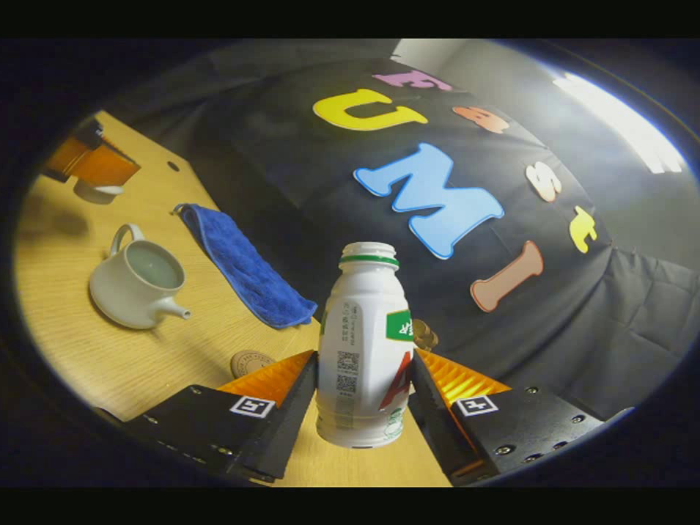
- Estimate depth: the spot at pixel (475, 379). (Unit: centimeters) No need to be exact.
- 9cm.
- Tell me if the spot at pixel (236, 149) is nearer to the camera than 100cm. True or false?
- True.
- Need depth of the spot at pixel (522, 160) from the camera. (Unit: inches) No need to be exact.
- 25in.
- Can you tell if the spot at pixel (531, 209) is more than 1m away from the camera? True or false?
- False.
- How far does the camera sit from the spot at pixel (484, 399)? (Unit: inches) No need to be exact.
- 3in.
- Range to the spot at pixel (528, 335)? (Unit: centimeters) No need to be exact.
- 55cm.
